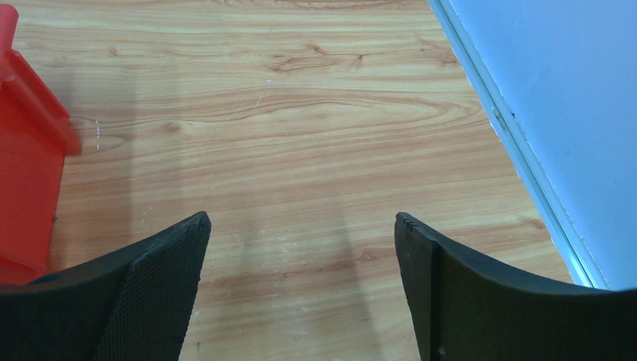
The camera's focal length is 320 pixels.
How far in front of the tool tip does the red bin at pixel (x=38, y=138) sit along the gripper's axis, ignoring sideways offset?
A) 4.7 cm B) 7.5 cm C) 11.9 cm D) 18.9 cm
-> A
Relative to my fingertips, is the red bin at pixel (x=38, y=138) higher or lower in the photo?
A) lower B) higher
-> B
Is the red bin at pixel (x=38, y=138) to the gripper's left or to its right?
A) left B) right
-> A
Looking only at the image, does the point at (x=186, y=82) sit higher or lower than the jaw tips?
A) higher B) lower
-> A
